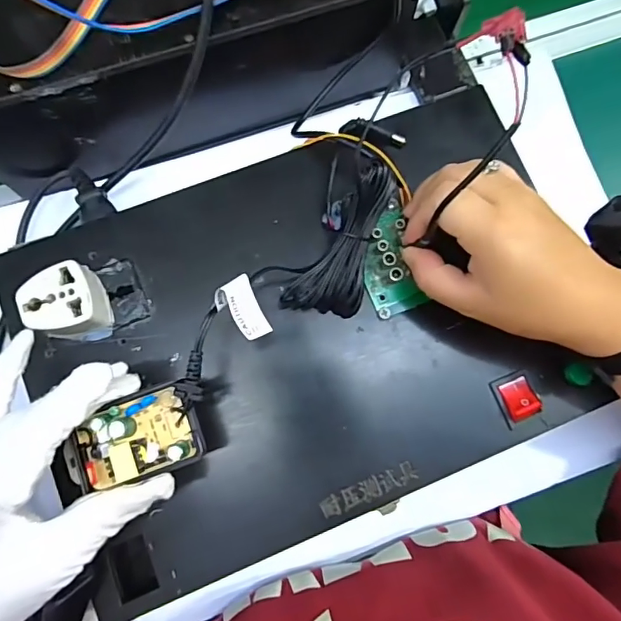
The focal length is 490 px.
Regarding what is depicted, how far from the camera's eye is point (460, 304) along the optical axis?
26.8 cm

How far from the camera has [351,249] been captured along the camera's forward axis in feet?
0.957

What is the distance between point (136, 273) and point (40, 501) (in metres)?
0.138

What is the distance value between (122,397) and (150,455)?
0.031 meters

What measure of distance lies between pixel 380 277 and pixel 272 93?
16.0cm

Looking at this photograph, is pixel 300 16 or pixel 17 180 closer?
pixel 300 16

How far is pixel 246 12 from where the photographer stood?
0.946 ft

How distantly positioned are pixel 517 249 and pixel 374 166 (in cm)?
9.1

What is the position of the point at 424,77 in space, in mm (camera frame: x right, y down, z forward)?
(92, -187, 396)

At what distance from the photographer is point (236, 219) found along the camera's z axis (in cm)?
32.0

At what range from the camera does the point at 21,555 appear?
8.38 inches

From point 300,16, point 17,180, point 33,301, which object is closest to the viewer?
point 33,301

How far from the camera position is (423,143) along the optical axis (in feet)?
1.090

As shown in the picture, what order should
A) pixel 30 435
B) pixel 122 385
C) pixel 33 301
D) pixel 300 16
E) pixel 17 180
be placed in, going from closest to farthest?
pixel 30 435 → pixel 122 385 → pixel 33 301 → pixel 300 16 → pixel 17 180

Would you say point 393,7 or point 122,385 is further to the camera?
point 393,7

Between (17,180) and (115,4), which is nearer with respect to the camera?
(115,4)

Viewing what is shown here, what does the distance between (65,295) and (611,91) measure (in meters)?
0.490

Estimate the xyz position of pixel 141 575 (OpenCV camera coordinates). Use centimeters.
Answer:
(-9.8, 15.5, 28.9)

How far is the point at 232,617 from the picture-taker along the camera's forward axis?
11.37 inches

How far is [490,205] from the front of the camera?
0.246 m

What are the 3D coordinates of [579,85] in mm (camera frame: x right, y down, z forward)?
(261, -218, 479)

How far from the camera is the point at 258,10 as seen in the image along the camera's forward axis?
0.290 m

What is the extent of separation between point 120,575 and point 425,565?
175 mm
